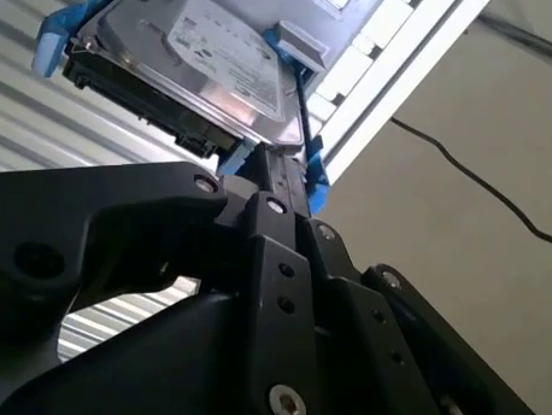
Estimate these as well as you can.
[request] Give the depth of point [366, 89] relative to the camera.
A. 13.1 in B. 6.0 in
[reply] A. 13.1 in
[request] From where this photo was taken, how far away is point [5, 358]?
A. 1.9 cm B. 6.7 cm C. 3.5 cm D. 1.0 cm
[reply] B. 6.7 cm
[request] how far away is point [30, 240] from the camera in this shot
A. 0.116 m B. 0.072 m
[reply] B. 0.072 m
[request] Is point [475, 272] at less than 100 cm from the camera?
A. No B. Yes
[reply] A. No
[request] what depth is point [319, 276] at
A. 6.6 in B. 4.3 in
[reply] B. 4.3 in
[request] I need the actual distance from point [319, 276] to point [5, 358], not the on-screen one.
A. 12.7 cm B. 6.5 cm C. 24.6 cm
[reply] B. 6.5 cm
